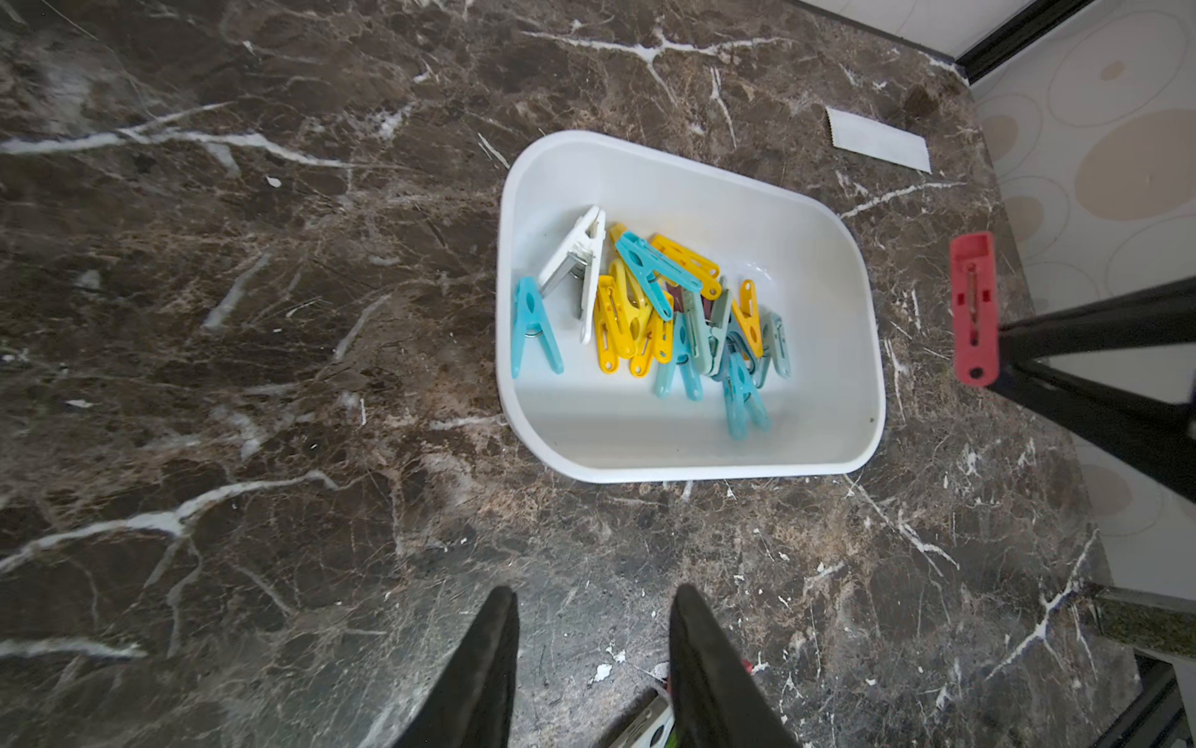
Q1. Does the width of the white storage box exceed 0.29 m? Yes or no?
A1. no

Q2. checking depth order, the white storage box or the red clothespin nearer the camera?
A2. the red clothespin

